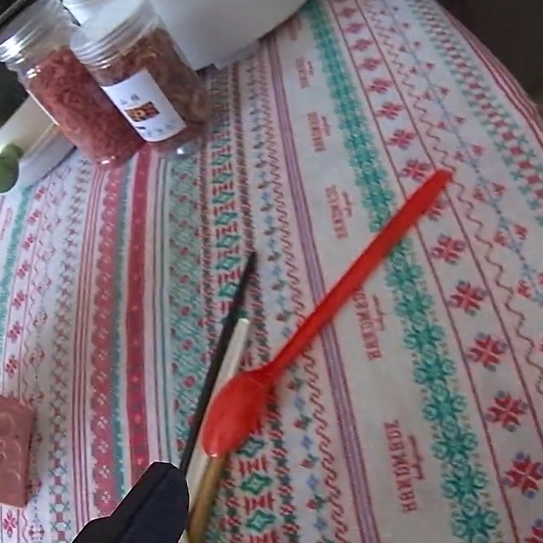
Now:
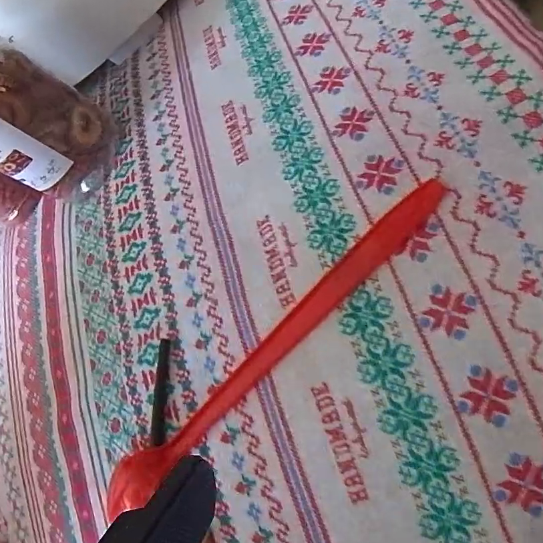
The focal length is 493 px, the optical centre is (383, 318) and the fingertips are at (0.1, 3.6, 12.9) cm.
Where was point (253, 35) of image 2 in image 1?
[335, 71]
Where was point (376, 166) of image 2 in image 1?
[413, 165]
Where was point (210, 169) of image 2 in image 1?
[294, 152]
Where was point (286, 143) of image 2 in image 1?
[353, 144]
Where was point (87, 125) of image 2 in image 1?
[201, 104]
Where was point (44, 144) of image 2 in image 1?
[171, 105]
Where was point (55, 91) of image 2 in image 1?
[185, 71]
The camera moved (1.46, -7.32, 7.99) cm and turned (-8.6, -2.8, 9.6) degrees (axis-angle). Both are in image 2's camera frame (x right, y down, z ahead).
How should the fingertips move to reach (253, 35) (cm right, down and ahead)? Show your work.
Match in image 1: (335, 71)
Lens distortion: too large to triangulate
Depth ≈ 21.8 cm
Right of the camera ≈ -6.7 cm
Down from the camera ≈ -14.6 cm
From the fingertips = (right, down, depth) - fingertips = (-6.7, -14.6, 21.8) - (0.1, 3.6, 12.9) = (-6.8, -18.2, 8.9) cm
Between the fingers? no
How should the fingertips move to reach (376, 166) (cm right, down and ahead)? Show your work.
Match in image 1: (413, 165)
Lens distortion: small
With the camera's turn undone = (413, 165) rotated by (8.6, 2.8, -9.6) degrees = (406, 74)
Shift in y = 74 - 166 = -92 px
Pixels from centre = 74 - 318 = -244 px
Depth = (focal length · move down - pixels from centre · move ahead) / shift = (493 · (-7.32) - (-244) · 7.99) / (-92) = (-3608.76 - (-1949.56)) / (-92) = -1659.2 / (-92) = 18.0 cm
Right of the camera ≈ -0.3 cm
Down from the camera ≈ -5.7 cm
From the fingertips = (right, down, depth) - fingertips = (-0.3, -5.7, 18.0) - (0.1, 3.6, 12.9) = (-0.4, -9.3, 5.1) cm
Between the fingers? no
